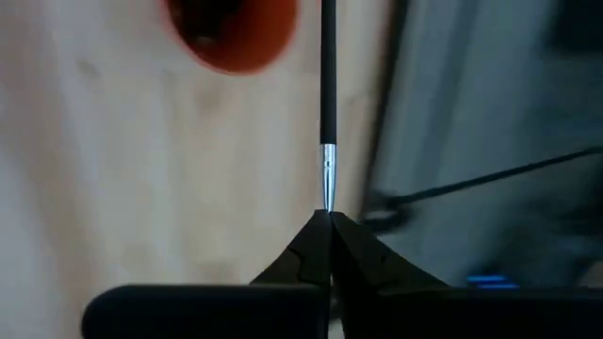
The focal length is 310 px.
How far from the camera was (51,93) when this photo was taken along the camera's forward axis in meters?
0.227

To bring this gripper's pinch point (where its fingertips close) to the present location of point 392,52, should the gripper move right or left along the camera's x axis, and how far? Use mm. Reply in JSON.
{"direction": "right", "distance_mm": 104}

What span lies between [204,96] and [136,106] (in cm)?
5.9

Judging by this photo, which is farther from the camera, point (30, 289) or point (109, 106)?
point (30, 289)

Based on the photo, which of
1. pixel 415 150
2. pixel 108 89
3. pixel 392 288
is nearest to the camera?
pixel 392 288

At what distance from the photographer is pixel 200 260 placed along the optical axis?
0.351 m

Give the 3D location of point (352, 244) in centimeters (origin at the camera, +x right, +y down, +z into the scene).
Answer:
(1.3, 1.9, 7.8)

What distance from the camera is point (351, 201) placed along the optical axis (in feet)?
1.471

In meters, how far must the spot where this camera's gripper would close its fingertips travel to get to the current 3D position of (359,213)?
0.369

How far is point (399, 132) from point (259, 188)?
0.212m

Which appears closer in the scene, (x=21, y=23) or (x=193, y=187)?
(x=21, y=23)

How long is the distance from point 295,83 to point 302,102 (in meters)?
0.023

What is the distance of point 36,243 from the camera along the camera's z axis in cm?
26.8

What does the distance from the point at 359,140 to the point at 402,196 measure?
0.125 metres

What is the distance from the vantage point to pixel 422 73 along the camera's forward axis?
1.311ft

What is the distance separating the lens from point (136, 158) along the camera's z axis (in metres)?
0.275

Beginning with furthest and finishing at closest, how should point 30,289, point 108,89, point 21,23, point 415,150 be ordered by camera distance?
point 415,150 > point 30,289 > point 108,89 > point 21,23

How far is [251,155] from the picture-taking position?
334 millimetres

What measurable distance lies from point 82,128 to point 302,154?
0.218 meters

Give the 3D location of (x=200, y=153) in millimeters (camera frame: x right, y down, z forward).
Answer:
(-99, -17, 304)

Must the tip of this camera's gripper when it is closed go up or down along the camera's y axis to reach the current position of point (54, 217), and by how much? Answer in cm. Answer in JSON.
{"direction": "down", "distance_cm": 2.3}

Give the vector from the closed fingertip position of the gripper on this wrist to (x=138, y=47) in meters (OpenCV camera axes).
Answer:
(-0.140, -0.117, 0.135)

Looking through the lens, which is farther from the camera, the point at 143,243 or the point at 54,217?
the point at 143,243

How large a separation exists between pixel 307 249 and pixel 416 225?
477mm

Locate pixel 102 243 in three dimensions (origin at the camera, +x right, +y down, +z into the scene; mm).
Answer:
(-192, 70, 295)

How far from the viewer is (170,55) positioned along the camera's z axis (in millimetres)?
257

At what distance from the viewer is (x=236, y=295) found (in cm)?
3.5
